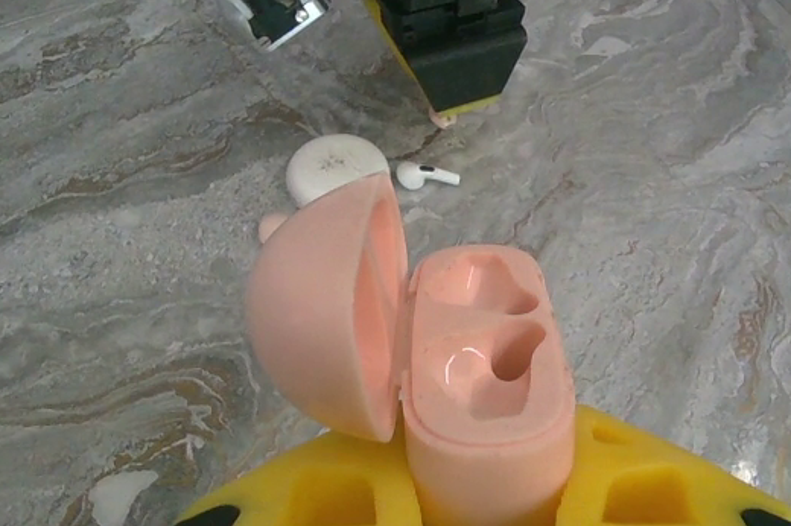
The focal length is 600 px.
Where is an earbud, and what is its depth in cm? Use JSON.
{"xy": [412, 175], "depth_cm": 30.0}
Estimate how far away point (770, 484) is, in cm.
23.6
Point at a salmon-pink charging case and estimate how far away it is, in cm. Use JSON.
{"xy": [452, 347], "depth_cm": 7.7}
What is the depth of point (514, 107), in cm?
35.7
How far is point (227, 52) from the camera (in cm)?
35.9
